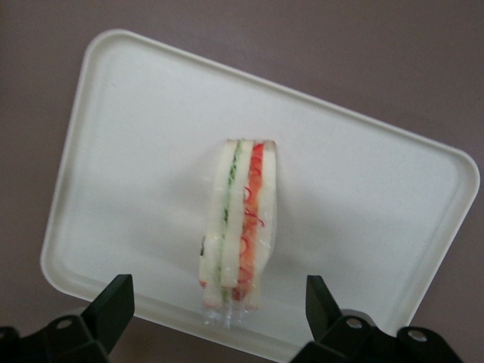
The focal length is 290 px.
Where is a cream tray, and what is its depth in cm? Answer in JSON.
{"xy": [378, 197], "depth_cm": 28.4}
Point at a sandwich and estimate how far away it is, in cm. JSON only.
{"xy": [238, 227], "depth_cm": 23.0}
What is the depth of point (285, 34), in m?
0.261
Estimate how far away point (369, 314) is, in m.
0.307
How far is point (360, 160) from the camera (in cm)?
27.8
